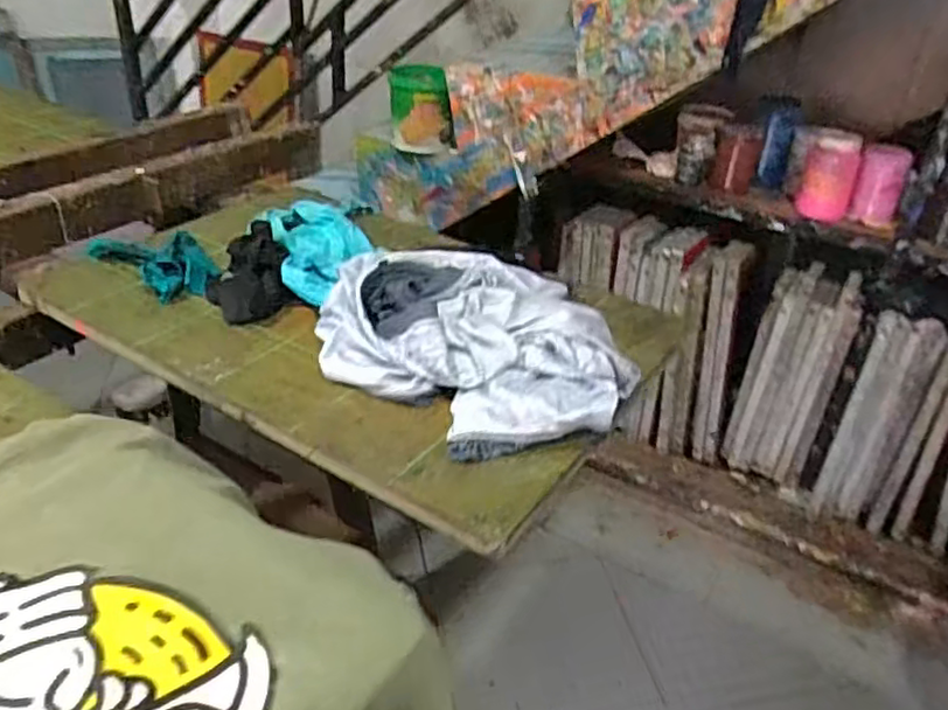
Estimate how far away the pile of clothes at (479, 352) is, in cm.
70.0
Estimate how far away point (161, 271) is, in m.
0.825
